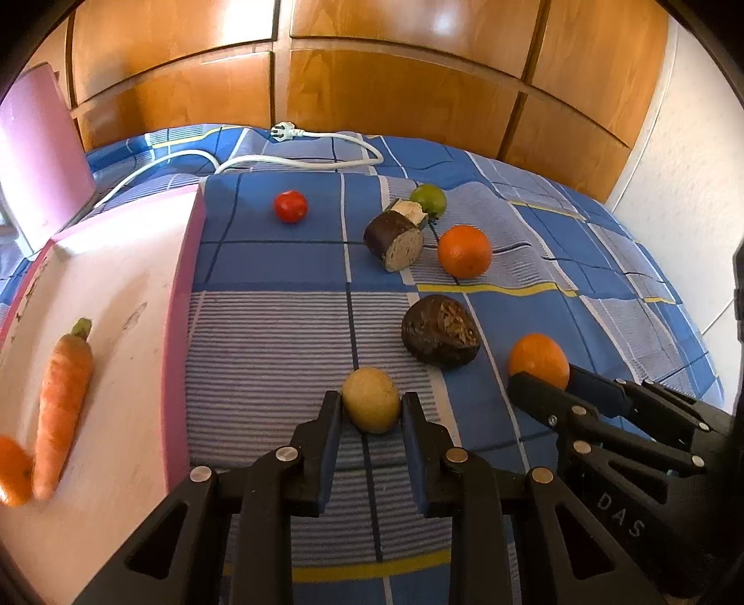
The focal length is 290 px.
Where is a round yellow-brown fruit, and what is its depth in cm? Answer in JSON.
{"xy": [370, 398], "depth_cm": 11.1}
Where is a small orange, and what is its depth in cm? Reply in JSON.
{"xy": [463, 252], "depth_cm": 17.9}
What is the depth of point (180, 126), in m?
0.29
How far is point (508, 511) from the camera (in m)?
0.06
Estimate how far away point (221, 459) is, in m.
0.10
